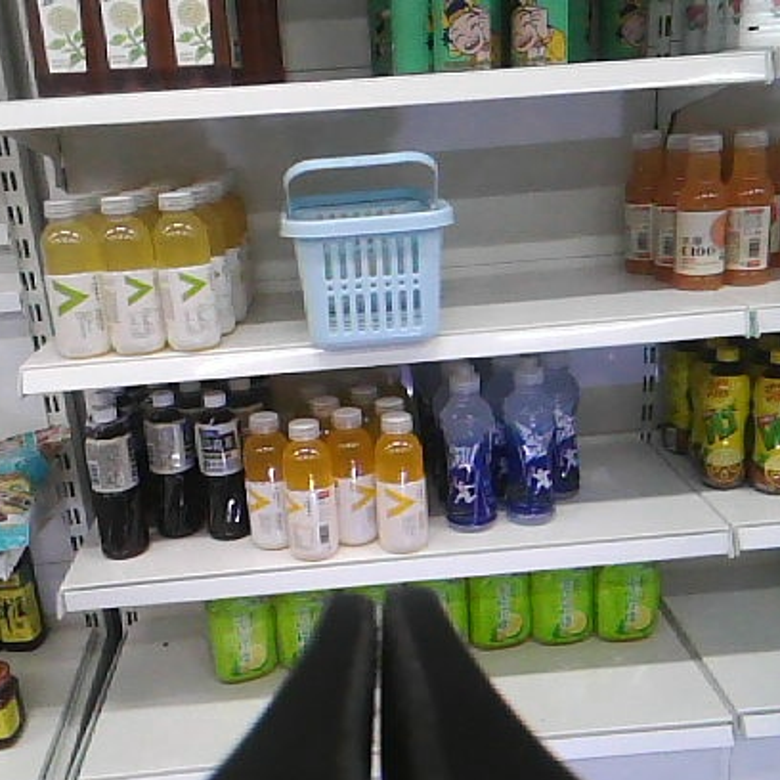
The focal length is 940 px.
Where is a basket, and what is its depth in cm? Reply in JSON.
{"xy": [366, 243], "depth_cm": 105.4}
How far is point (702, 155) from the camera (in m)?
1.210
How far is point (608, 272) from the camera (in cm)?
140.8
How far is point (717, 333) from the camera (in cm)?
115.7
